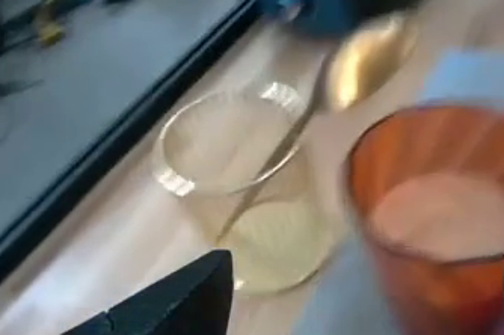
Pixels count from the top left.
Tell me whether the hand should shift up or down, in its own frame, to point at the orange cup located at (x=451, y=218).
Down
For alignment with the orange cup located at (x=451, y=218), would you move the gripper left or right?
Right
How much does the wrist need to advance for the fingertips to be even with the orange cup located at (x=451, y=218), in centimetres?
11.9 centimetres
